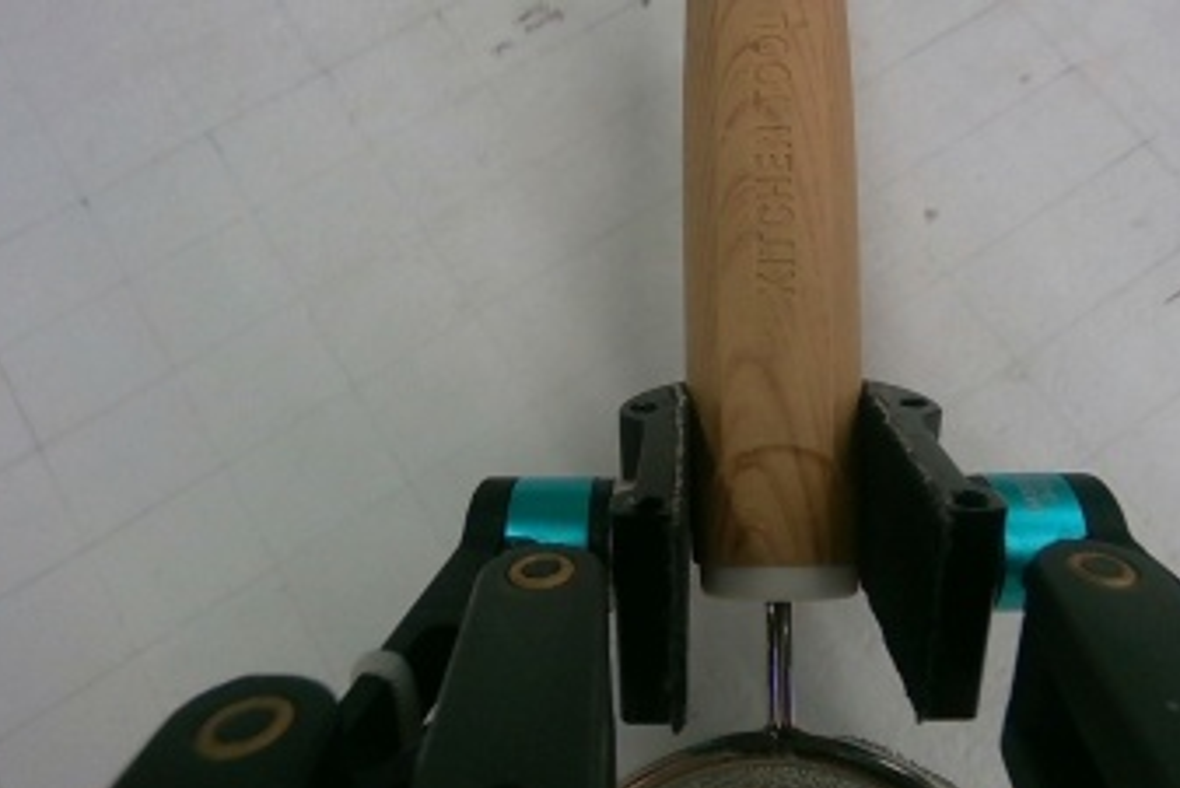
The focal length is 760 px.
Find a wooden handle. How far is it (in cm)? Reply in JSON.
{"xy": [768, 85], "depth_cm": 9.0}
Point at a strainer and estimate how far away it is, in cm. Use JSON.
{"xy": [772, 782], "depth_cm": 9.3}
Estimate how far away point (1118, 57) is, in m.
0.15
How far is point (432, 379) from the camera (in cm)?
13.0
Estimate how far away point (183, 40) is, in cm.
14.8
